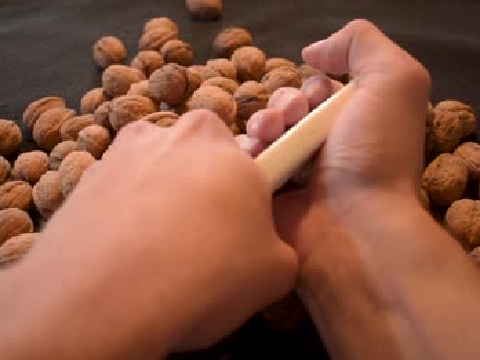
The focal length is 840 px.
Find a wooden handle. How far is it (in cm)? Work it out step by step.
Position in the image: (301, 140)
Endpoints: (266, 181), (355, 80)
Size in the image = √((355 − 266)² + (181 − 80)²) = 135 px
Actual size ≈ 7.4 cm
Depth = focal length × actual size ÷ size in the image = 840 × 7.4 ÷ 135 = 46.0 cm
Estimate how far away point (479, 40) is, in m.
0.704
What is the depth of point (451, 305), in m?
0.438
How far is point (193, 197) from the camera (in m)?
0.396
